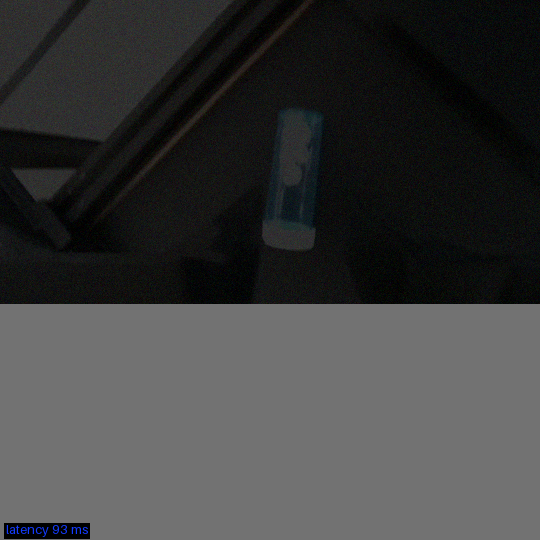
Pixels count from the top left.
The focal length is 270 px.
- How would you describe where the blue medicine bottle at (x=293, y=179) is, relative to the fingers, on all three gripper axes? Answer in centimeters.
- left: 0.1 centimeters / up: 0.2 centimeters / forward: 1.8 centimeters
